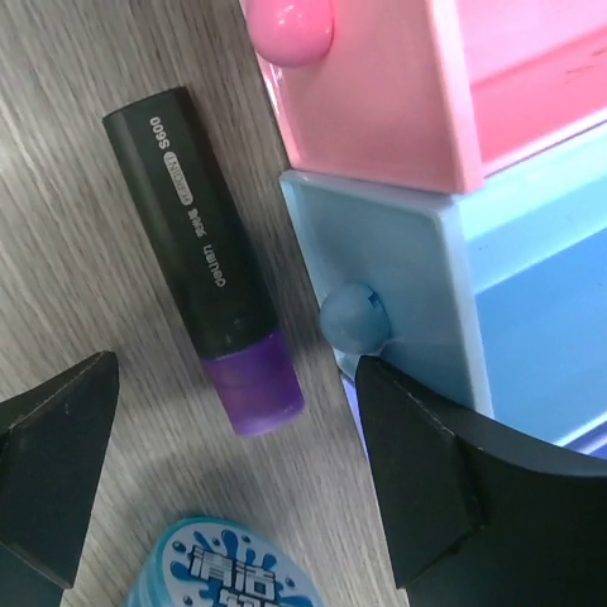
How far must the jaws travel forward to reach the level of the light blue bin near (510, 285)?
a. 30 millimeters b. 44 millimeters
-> b. 44 millimeters
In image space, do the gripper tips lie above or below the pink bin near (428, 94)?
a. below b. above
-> a. below
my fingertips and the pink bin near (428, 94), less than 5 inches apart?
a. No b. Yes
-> b. Yes
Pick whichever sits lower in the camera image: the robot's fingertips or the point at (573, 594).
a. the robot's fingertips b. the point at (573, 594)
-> b. the point at (573, 594)
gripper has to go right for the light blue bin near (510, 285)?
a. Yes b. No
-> a. Yes
